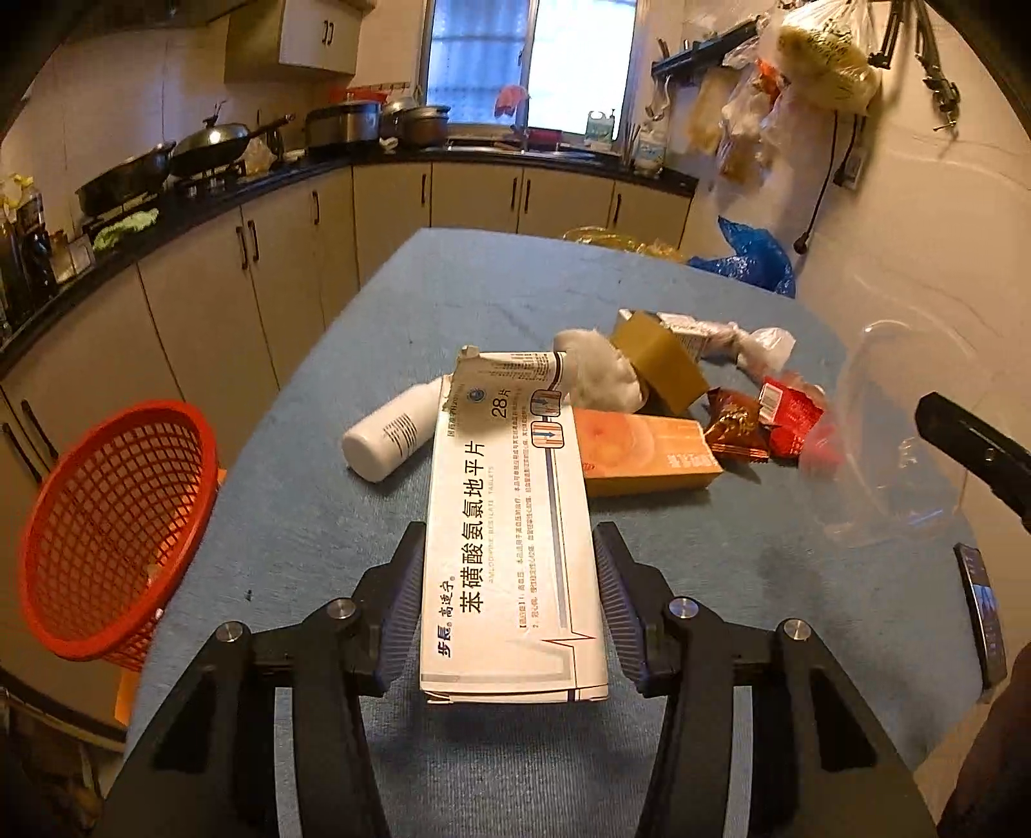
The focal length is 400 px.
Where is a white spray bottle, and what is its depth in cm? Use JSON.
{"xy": [387, 439], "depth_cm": 18.3}
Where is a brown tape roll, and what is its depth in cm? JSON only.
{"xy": [664, 361], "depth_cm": 22.6}
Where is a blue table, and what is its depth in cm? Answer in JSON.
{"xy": [310, 516], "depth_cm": 17.5}
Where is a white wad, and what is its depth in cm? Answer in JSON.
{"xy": [600, 378], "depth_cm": 22.2}
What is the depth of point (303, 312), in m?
1.240
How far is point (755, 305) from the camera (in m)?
0.500
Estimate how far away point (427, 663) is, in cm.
8.7
